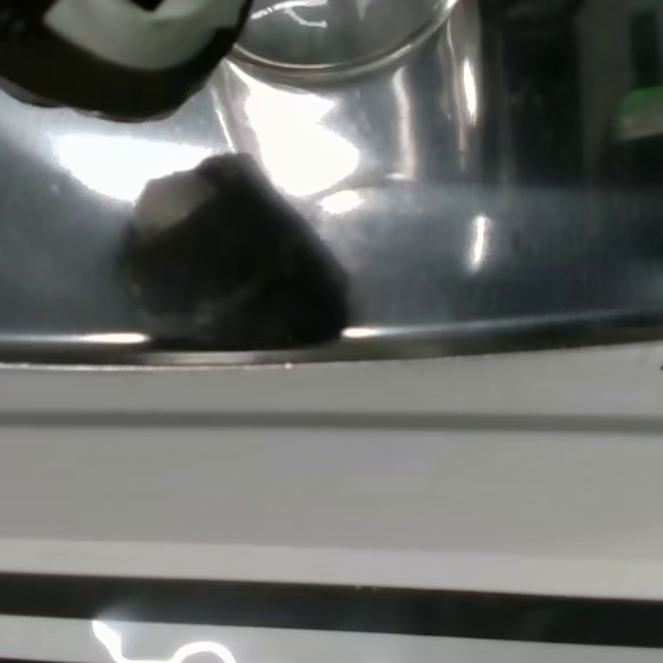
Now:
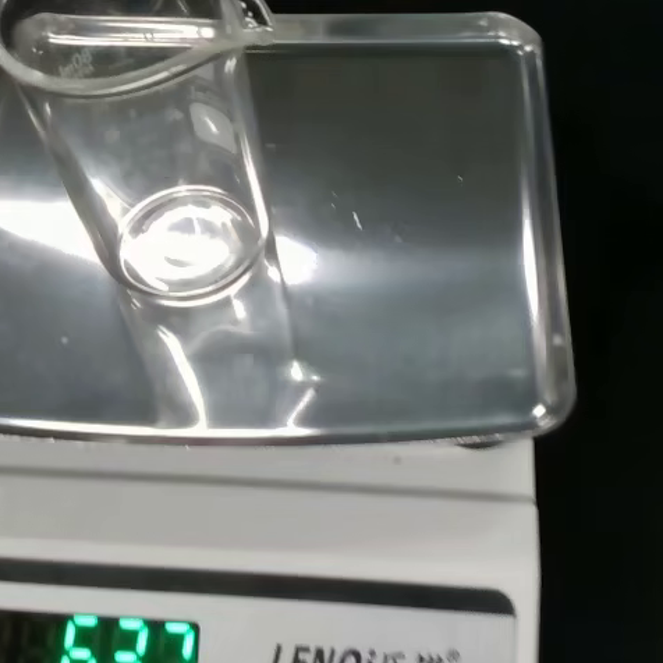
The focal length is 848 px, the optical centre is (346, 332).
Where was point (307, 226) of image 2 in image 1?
out of view
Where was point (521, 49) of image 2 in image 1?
out of view
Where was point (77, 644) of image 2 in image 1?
out of view
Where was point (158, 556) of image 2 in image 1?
[247, 562]
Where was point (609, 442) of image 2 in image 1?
out of view
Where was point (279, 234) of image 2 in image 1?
out of view
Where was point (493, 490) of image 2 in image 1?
out of view
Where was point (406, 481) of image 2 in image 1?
out of view
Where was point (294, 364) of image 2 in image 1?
[468, 198]
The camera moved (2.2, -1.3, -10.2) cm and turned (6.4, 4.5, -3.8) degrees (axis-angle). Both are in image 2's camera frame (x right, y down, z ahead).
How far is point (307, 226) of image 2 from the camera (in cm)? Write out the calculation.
Match in image 1: out of view, so can't triangulate
Depth by eye ≈ 25.0 cm
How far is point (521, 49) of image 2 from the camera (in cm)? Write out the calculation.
Match in image 1: out of view, so can't triangulate
Depth by eye ≈ 28.1 cm
